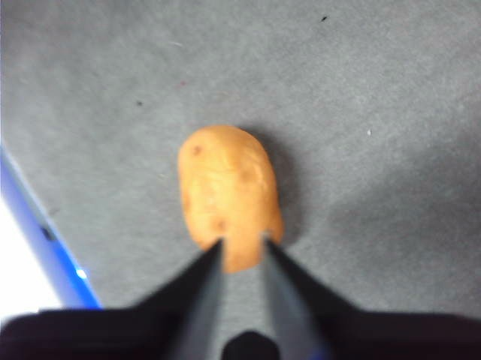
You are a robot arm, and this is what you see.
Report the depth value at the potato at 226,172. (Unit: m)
Looks like 0.186 metres.
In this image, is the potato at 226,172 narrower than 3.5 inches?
Yes.
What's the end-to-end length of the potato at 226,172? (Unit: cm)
My estimate is 8.6 centimetres.
